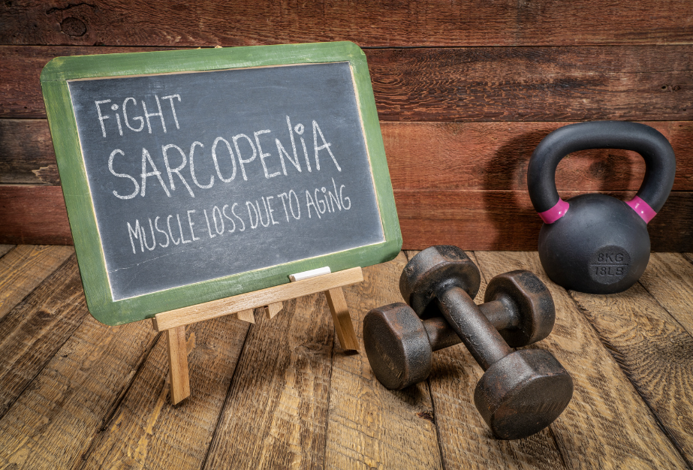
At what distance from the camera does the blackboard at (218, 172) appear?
0.58 metres or so.
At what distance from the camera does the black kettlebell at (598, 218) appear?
0.76 metres or so.
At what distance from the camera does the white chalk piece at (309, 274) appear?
0.60 metres or so.
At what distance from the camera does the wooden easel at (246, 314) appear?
0.58 metres or so.
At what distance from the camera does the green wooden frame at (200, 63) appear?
0.57 metres or so.
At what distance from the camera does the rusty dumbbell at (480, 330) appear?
0.57 metres or so.
